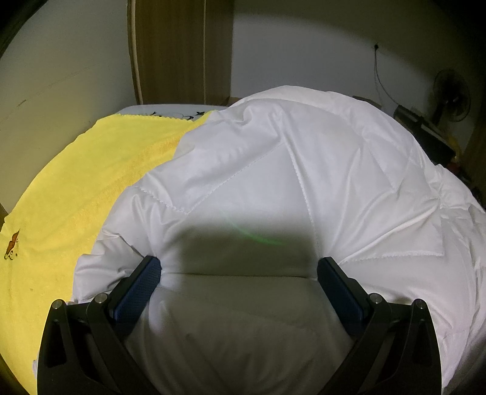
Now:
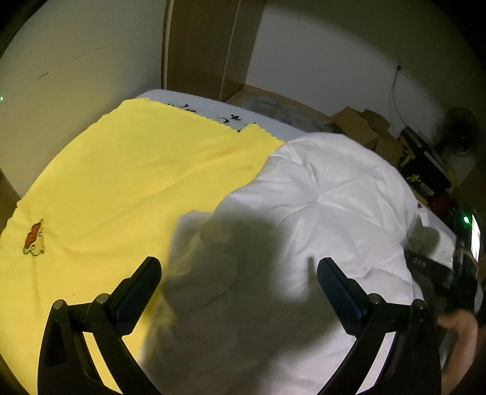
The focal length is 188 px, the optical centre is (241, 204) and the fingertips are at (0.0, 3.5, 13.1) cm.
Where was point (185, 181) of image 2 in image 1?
[138, 171]
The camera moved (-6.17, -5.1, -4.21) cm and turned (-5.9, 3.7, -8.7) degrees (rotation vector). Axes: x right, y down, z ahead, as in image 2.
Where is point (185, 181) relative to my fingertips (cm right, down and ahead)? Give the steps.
In image 1: (138, 171)
Lens distortion: too large to triangulate
Depth by eye ≈ 23.3 cm
Right of the camera ≈ -7.1 cm
Down from the camera ≈ -2.9 cm
Offset = (right, down, depth) - fingertips = (-7.1, -2.9, 23.3) - (0.0, 3.5, 13.1) = (-7.1, -6.4, 10.2) cm
Is that point where the fingertips would close? no
